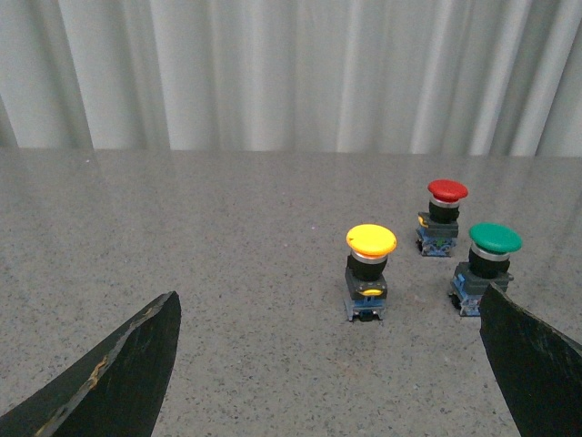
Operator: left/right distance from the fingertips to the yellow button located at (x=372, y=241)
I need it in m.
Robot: 0.054 metres right
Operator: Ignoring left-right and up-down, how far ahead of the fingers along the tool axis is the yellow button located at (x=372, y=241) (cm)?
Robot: approximately 15.8 centimetres
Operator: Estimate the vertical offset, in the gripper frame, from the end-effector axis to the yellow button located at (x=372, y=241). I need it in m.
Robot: 0.082 metres down
